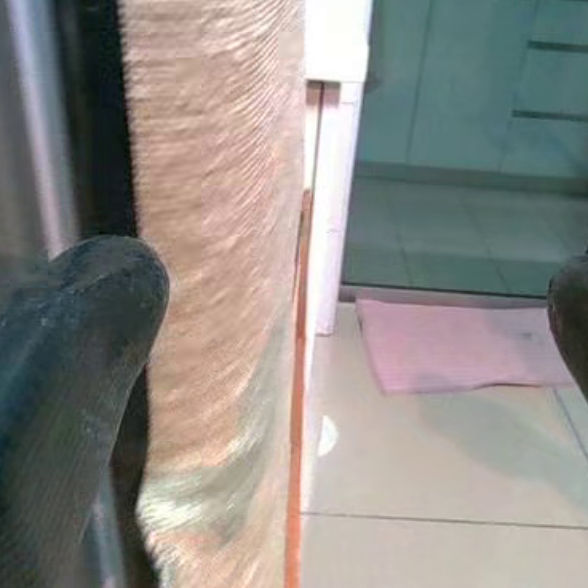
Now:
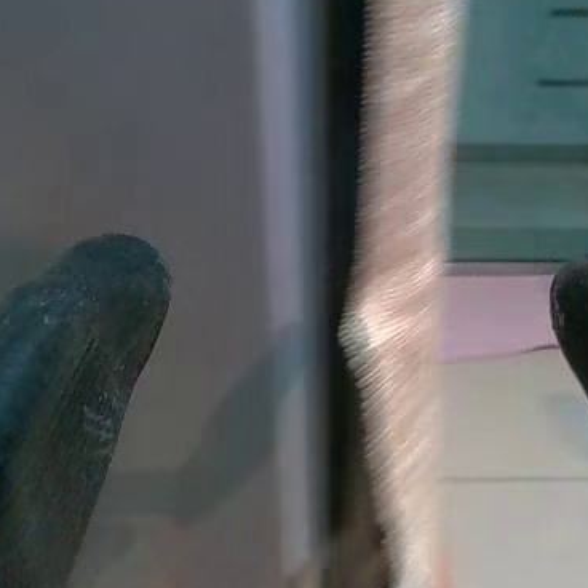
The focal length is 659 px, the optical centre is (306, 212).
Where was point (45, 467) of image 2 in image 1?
on the gripper
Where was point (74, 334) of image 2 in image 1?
on the gripper
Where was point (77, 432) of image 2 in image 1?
on the gripper
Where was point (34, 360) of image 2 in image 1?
on the gripper
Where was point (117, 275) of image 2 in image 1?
on the gripper
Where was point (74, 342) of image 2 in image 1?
on the gripper
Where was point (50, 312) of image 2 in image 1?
on the gripper
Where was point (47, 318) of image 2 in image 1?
on the gripper
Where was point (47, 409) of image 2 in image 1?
on the gripper
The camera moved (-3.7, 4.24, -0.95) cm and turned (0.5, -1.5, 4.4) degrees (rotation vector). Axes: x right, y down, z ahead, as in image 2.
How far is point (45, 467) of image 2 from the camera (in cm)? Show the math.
Same point in image 1: it moves with the camera, so can't triangulate
Depth by eye ≈ 6.5 cm
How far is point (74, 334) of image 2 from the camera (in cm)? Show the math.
Same point in image 1: it moves with the camera, so can't triangulate
Depth by eye ≈ 6.9 cm
